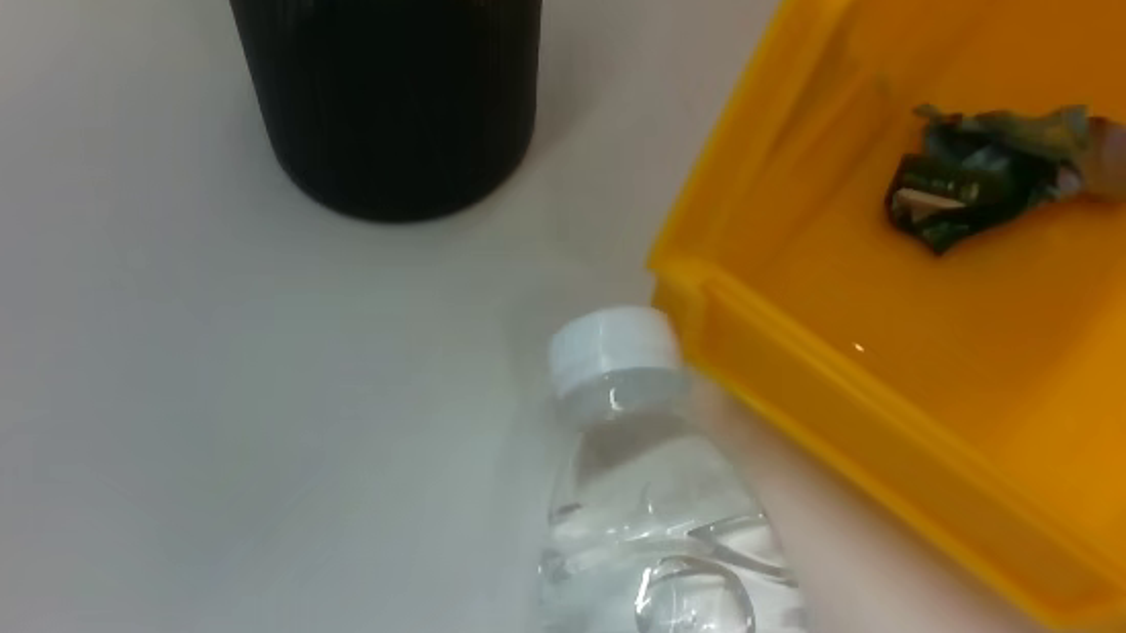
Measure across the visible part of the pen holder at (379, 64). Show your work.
Actual size ≈ 7.4 cm
Edge pixels: (252, 81), (537, 81)
Size in the image = 537 - 252 = 285 px
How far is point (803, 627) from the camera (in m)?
0.270
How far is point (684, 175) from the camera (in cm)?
35.7
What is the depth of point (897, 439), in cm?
27.4
